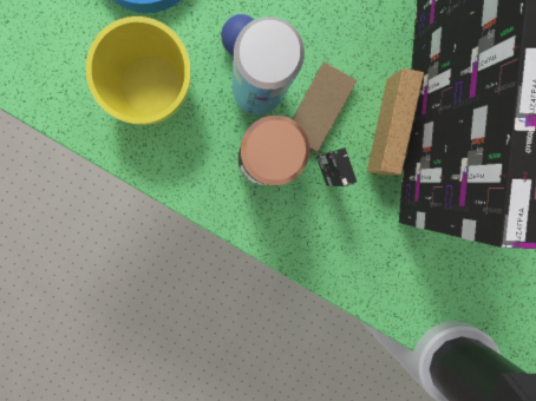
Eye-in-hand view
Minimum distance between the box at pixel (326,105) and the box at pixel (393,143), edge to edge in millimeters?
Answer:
33 mm
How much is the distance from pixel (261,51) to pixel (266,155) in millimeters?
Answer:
76 mm
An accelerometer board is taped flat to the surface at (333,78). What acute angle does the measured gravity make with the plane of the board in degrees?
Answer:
90 degrees
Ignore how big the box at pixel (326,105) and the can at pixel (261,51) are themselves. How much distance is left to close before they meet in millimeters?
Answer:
19 mm
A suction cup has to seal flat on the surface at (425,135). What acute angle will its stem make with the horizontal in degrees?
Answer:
0 degrees
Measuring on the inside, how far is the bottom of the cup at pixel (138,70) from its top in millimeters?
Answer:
63 mm
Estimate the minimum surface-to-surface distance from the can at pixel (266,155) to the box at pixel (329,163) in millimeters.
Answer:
30 mm
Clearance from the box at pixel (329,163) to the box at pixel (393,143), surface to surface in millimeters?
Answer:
33 mm
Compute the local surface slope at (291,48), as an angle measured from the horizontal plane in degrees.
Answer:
0 degrees
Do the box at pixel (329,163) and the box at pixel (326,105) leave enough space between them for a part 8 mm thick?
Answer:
no
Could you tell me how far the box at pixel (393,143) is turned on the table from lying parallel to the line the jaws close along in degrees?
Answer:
81 degrees
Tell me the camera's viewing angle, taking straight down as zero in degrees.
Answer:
6 degrees
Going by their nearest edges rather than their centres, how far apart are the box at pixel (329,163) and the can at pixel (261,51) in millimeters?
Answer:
66 mm
